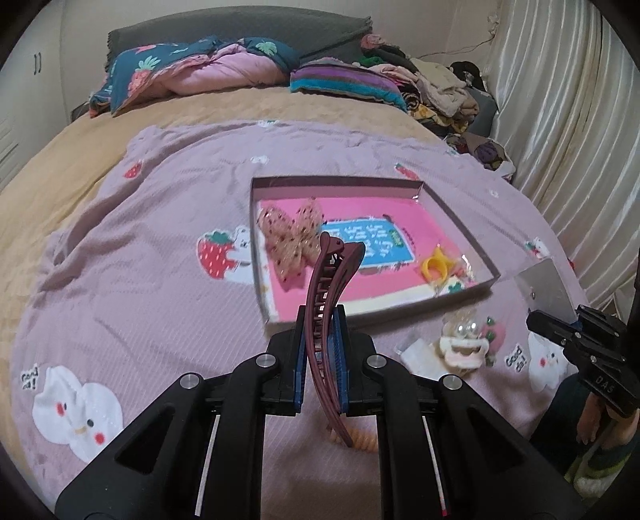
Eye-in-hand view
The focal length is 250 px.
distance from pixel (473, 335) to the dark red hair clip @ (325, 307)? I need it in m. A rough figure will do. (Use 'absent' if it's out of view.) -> 0.22 m.
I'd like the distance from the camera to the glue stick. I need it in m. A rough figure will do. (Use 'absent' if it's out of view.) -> absent
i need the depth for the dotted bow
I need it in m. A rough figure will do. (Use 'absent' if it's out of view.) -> 0.27 m.
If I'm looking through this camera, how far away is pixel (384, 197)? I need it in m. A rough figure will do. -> 0.41 m.
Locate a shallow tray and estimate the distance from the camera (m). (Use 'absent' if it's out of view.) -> (453, 220), 0.35 m
